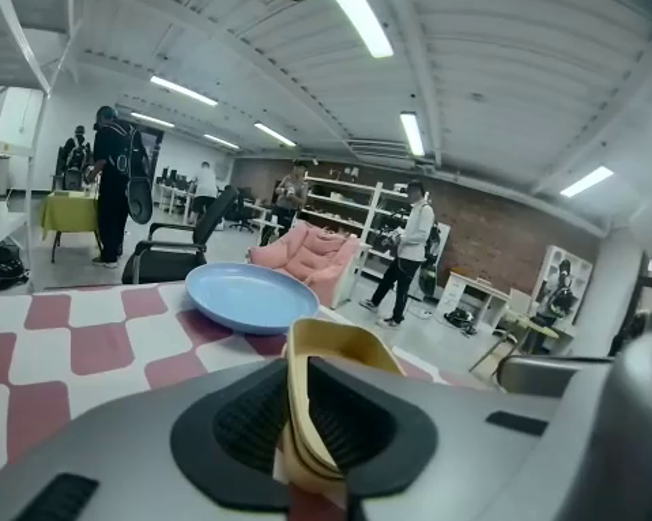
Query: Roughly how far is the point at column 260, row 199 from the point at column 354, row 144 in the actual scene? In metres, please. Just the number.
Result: 2.743
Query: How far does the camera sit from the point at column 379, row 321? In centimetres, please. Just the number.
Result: 239.1
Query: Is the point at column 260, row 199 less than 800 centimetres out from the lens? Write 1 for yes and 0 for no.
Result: 1
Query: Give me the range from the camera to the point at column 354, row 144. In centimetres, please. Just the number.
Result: 432.1
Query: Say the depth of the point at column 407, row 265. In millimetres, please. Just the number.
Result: 2387
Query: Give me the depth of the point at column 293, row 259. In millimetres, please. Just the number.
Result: 1794
